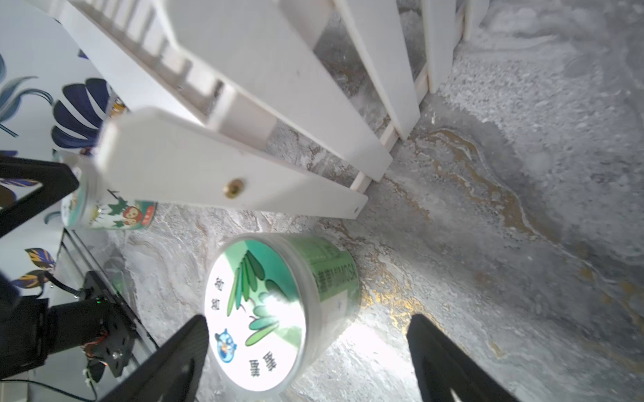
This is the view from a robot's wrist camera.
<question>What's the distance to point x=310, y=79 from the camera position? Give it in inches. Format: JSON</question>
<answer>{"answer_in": 2.8}</answer>
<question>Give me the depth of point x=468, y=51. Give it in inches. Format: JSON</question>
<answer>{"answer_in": 6.7}</answer>
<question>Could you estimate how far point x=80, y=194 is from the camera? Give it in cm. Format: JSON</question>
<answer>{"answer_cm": 28.1}</answer>
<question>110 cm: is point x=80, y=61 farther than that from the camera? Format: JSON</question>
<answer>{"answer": false}</answer>
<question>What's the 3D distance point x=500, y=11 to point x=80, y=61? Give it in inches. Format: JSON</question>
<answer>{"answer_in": 28.5}</answer>
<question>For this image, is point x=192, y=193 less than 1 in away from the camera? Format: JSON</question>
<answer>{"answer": false}</answer>
